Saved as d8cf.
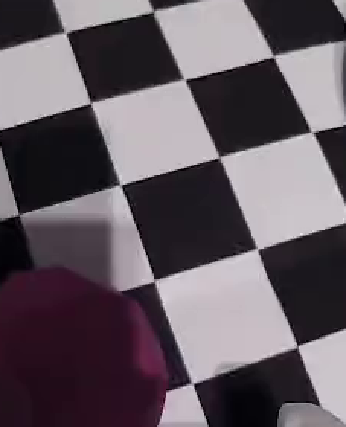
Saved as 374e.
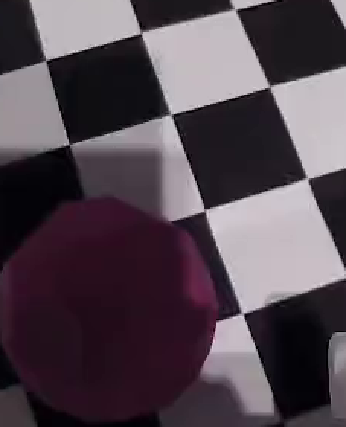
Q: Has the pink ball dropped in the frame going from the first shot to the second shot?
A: No.
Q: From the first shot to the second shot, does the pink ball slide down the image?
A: No.
